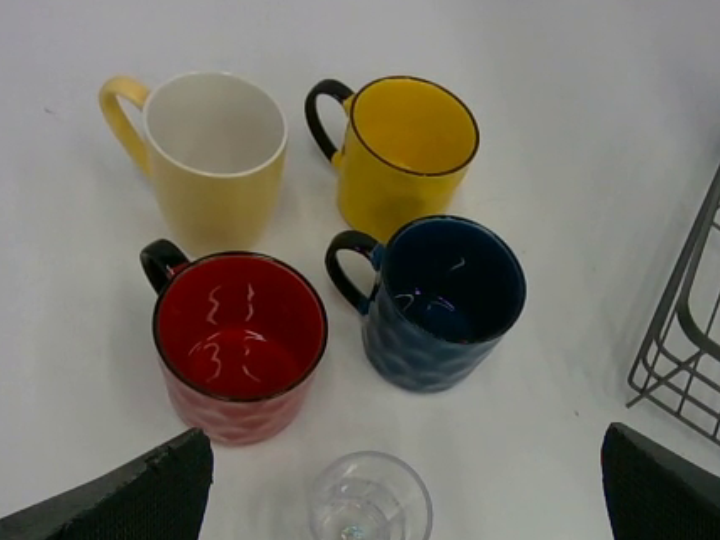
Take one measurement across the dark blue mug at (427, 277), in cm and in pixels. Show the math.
Physical size ≈ 9.5 cm
Endpoints: (403, 227), (472, 369)
Apparent size = √((472 − 403)² + (369 − 227)²) = 158 px
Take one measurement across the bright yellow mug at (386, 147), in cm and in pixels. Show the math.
Physical size ≈ 9.8 cm
Endpoints: (337, 166), (471, 116)
Apparent size = √((471 − 337)² + (166 − 116)²) = 143 px
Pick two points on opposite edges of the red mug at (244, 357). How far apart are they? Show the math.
Physical size ≈ 10.9 cm
Endpoints: (227, 252), (258, 441)
Apparent size = √((258 − 227)² + (441 − 252)²) = 192 px
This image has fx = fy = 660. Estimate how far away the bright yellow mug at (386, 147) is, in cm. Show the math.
Distance = focal length × physical size / apparent size = 660 × 9.8 / 143 = 45.2 cm
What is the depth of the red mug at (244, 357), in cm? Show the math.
Distance = focal length × physical size / apparent size = 660 × 10.9 / 192 = 37.5 cm
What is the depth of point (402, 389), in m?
0.441
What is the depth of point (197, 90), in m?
0.387
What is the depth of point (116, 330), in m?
0.411
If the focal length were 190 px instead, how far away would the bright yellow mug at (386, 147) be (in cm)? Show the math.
Distance = focal length × physical size / apparent size = 190 × 9.8 / 143 = 13.0 cm
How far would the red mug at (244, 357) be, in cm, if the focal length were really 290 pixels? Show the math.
Distance = focal length × physical size / apparent size = 290 × 10.9 / 192 = 16.5 cm
